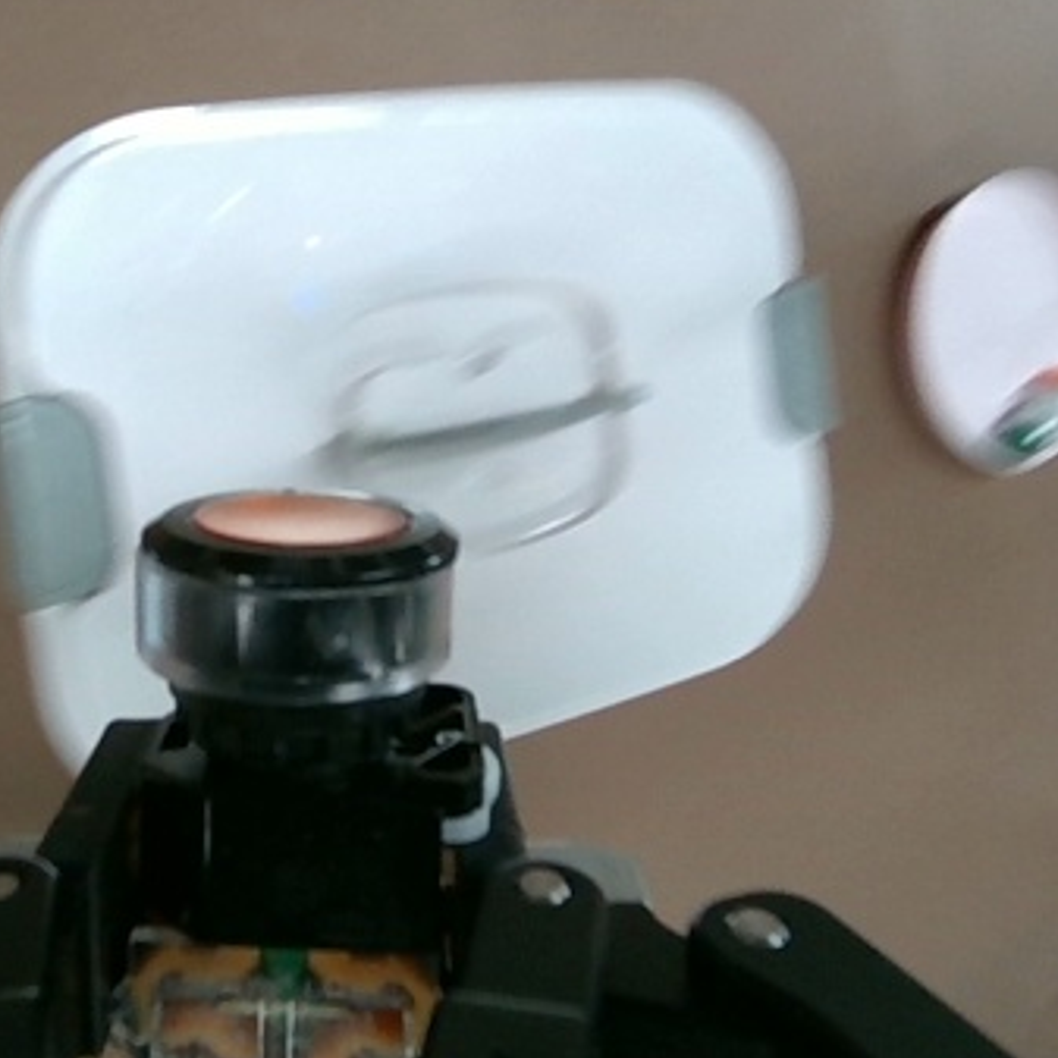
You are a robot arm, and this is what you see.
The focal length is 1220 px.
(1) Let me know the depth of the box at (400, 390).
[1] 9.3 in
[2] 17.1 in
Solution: 2
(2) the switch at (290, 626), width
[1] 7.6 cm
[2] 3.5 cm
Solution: 2
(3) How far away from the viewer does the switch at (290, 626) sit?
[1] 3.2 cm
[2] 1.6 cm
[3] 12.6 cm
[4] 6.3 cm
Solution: 3
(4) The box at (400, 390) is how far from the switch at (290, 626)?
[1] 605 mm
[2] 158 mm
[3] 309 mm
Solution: 3
